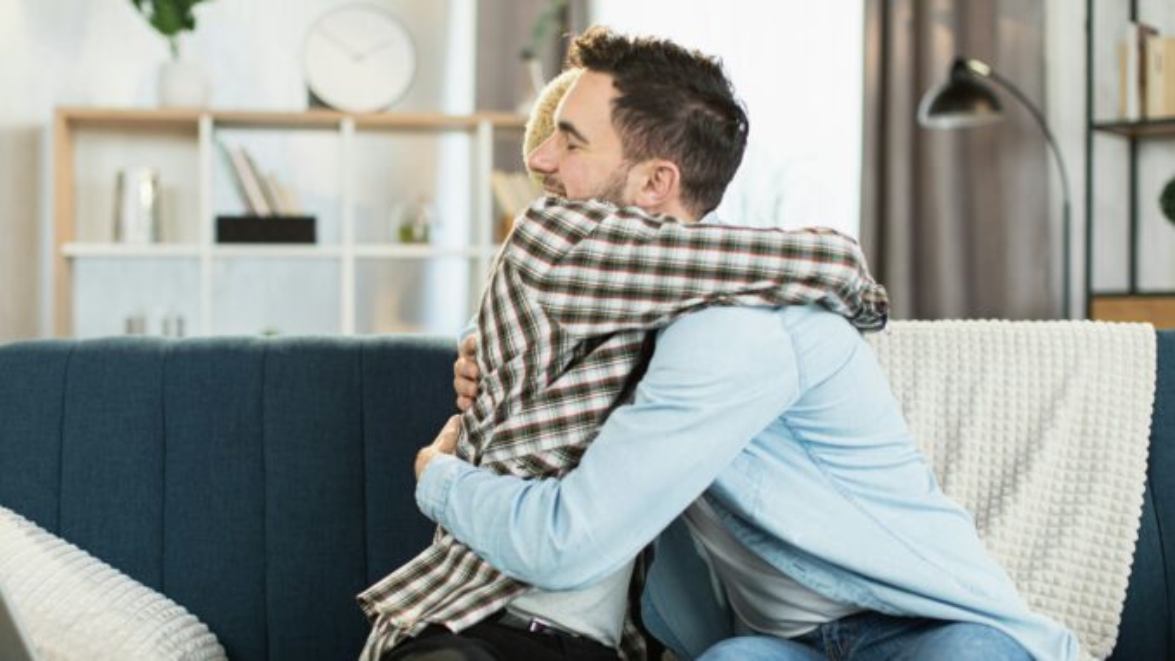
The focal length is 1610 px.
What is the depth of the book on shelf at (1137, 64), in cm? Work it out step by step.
Edge pixels: (1141, 22), (1127, 120)
Real size ≈ 26.2 cm
Apparent size = sqrt((1141 - 1127)^2 + (120 - 22)^2) = 99 px
Distance from the camera = focal length * real size / apparent size = 1610 * 26.2 / 99 = 426.1 cm
